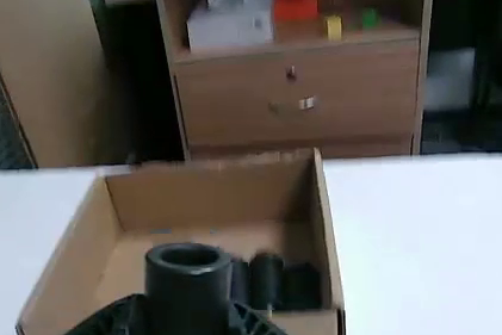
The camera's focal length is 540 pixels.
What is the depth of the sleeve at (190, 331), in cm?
13.2
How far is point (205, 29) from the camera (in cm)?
105.4
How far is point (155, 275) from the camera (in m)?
0.124
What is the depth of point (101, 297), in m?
0.330
